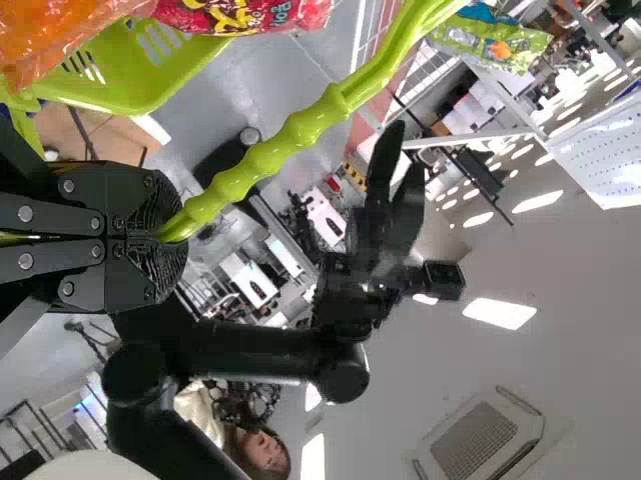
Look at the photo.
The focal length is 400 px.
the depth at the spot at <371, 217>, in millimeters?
408 millimeters.

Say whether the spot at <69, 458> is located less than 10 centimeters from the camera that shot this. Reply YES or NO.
NO.

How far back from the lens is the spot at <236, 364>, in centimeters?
49.6 centimeters.

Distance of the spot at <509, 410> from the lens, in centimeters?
257.8 centimeters.

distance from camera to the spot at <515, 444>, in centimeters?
229.9 centimeters.

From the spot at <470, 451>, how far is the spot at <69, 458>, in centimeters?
279.6 centimeters.

